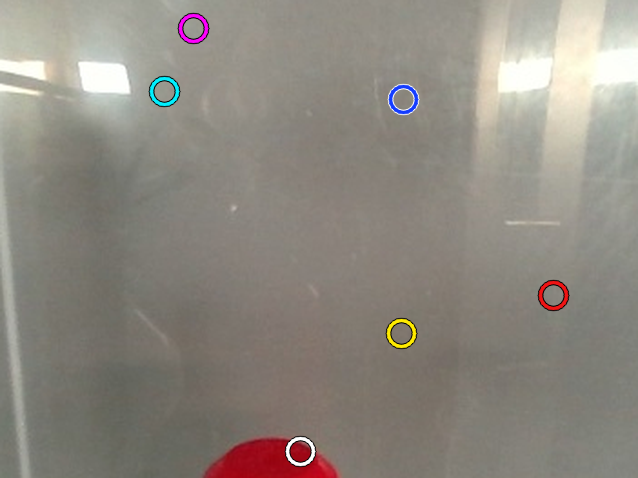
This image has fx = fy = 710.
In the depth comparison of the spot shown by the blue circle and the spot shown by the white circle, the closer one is the spot shown by the white circle.
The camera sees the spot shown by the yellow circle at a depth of eight inches.
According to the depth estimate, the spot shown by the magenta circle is seven inches from the camera.
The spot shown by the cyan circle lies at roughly seven inches from the camera.
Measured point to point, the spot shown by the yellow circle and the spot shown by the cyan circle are four inches apart.
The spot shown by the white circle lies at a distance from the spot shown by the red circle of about four inches.
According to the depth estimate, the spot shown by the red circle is eight inches from the camera.
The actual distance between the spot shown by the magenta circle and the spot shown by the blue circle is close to two inches.
